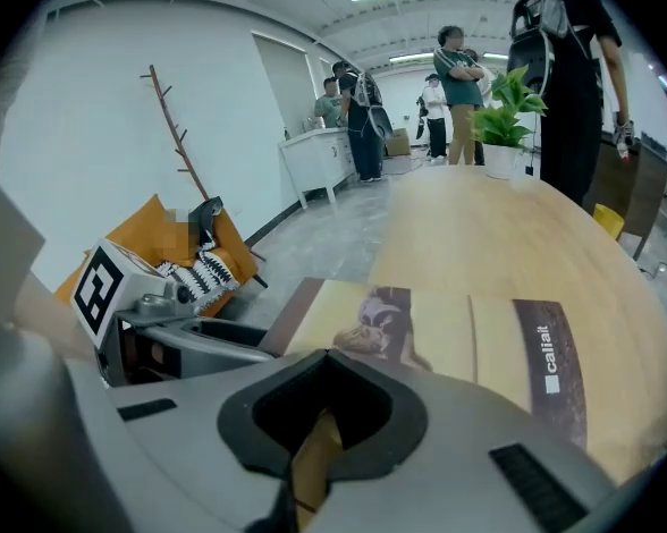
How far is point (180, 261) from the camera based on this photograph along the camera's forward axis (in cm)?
61.0

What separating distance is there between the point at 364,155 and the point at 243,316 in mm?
2287

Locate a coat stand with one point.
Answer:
[175, 128]

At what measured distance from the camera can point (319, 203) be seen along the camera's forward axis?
2.031 metres

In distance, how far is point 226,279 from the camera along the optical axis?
0.668 meters

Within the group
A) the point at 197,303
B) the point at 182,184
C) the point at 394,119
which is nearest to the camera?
the point at 197,303

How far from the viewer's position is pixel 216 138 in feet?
3.508

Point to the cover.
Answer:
(461, 336)

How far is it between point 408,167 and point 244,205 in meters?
2.678

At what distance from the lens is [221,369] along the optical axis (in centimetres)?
8.7

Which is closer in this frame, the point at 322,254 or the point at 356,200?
the point at 322,254

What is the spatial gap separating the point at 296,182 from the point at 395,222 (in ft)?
6.475

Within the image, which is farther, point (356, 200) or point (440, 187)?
point (356, 200)

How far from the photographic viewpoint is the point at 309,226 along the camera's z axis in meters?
1.575

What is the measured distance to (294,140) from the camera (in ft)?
5.073

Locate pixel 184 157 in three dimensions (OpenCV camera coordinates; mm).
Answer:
(-1023, -757, 809)

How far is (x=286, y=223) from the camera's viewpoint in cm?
179.0

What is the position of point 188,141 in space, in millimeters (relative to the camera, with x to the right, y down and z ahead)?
(-1118, -980, 883)

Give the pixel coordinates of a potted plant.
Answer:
(506, 99)

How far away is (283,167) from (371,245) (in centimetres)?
150.8
